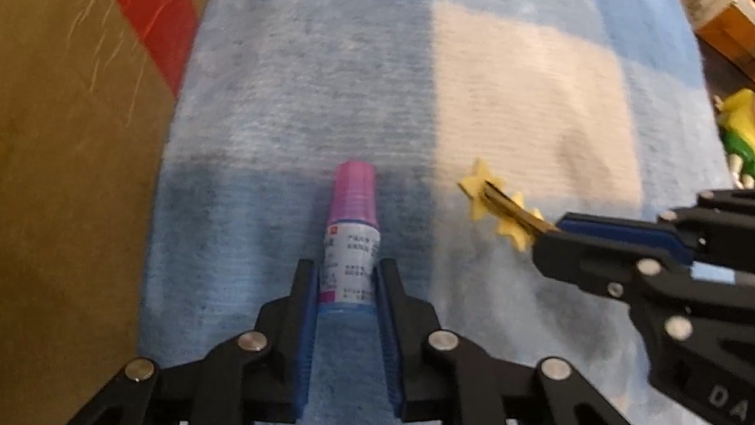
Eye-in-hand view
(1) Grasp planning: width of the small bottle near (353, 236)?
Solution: A grasp on the small bottle near (353, 236) requires a jaw opening of about 1.7 centimetres.
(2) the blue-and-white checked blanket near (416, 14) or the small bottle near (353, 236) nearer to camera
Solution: In the depth comparison of the blue-and-white checked blanket near (416, 14) and the small bottle near (353, 236), the closer one is the small bottle.
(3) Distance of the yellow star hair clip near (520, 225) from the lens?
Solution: Measured from the camera, the yellow star hair clip near (520, 225) is 12.4 centimetres away.
